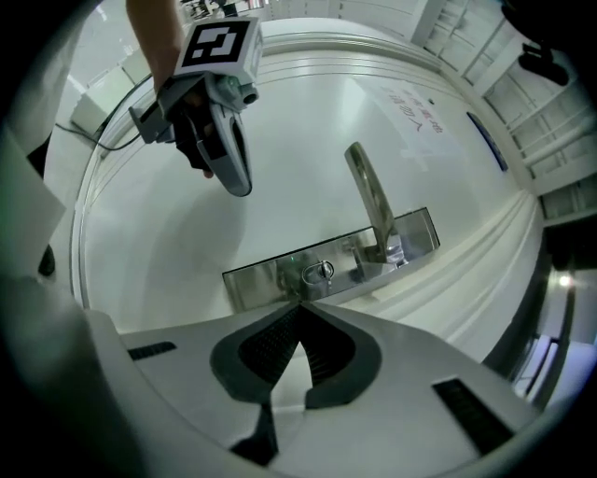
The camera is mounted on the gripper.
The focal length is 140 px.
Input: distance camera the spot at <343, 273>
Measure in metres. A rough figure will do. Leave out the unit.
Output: 0.17
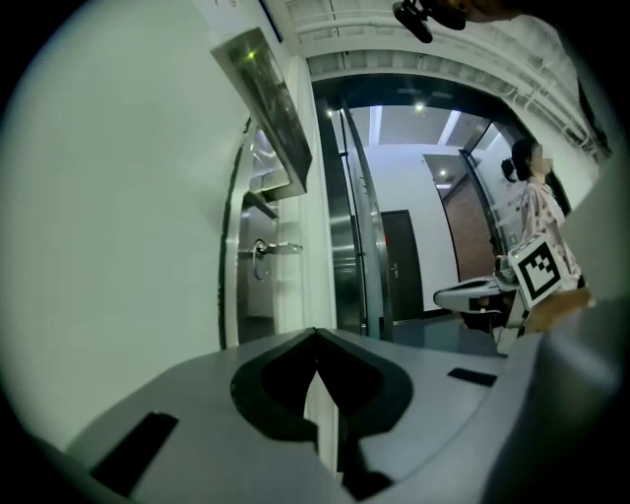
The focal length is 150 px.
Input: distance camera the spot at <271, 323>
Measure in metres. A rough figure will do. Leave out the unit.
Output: 0.14
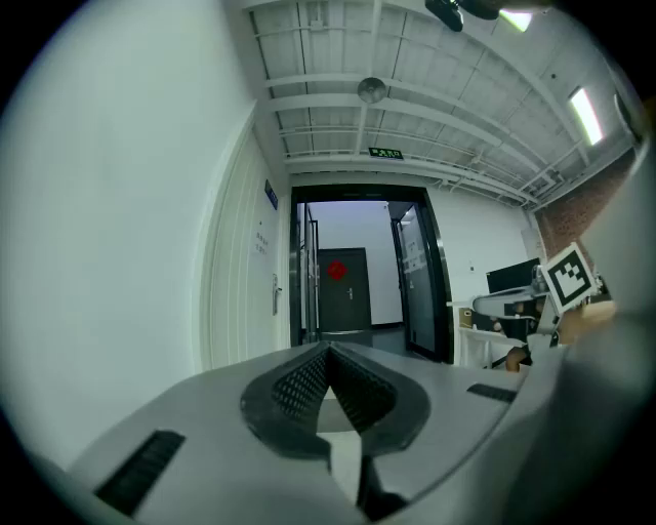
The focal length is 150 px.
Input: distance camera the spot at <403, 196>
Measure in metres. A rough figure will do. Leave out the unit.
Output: 2.02
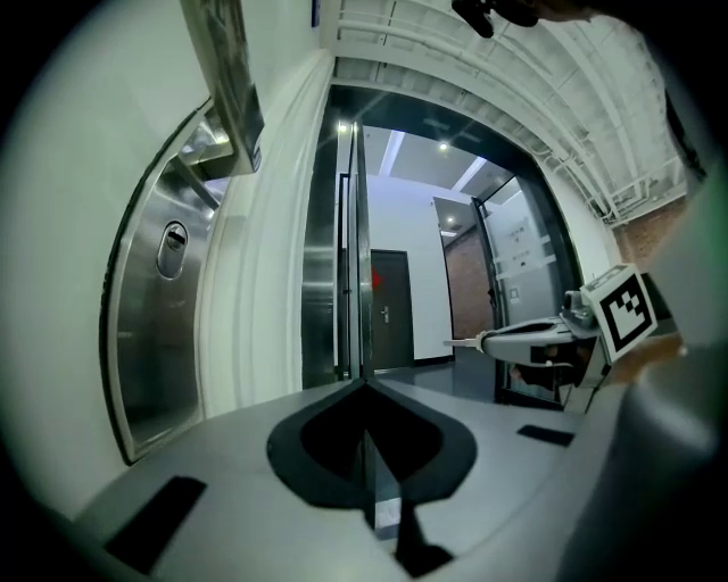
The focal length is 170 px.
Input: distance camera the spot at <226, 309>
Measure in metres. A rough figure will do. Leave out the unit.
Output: 0.12
